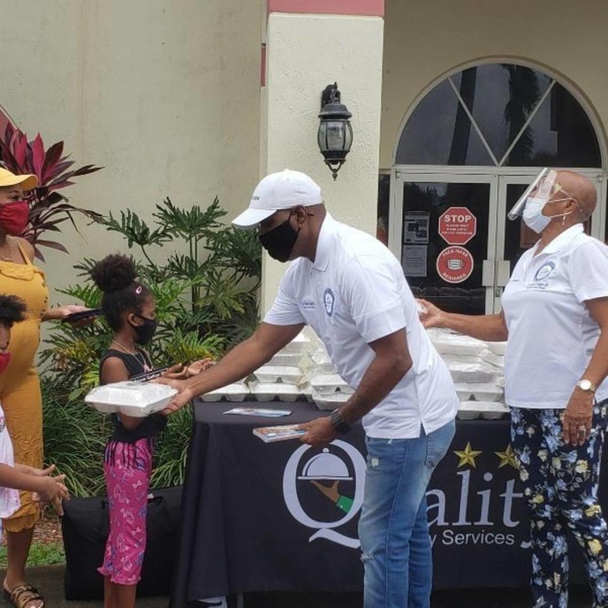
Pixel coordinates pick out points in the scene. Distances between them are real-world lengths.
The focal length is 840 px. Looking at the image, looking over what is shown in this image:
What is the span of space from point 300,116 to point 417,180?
2697mm

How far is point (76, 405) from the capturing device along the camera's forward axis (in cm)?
593

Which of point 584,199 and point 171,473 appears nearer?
point 584,199

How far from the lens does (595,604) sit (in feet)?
11.2

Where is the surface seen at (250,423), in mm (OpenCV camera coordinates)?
(-228, 509, 3586)

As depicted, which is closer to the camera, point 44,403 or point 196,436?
point 196,436

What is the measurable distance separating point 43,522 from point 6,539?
106 cm

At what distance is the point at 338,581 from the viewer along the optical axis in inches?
146

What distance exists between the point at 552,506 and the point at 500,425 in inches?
16.8

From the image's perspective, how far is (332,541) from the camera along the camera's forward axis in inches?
145

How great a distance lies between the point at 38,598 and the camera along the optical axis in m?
3.98

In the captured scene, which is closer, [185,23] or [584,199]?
[584,199]

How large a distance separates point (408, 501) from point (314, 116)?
385 cm

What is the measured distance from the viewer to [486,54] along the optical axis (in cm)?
848

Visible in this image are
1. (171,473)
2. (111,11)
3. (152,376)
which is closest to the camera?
(152,376)

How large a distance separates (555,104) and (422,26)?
1.61m

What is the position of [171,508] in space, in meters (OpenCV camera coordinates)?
(-0.62, 0.96, 3.96)

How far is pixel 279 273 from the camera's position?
624 centimetres

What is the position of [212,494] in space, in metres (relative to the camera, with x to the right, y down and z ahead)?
(-0.39, 0.81, 3.58)

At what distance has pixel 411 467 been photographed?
298 cm

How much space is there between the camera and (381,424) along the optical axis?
2.98 metres

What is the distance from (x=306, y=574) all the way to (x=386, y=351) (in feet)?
4.58

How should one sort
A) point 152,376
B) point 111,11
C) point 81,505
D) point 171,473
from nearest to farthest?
point 152,376, point 81,505, point 171,473, point 111,11
